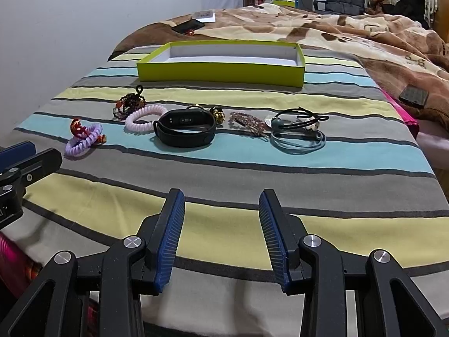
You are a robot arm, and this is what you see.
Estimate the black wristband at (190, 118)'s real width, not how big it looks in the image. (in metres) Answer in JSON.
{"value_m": 0.068}
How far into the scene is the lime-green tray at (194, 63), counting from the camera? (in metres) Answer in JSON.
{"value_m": 0.361}
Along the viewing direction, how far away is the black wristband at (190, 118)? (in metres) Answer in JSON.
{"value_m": 0.269}
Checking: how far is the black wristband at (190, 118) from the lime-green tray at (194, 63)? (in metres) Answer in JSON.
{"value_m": 0.131}
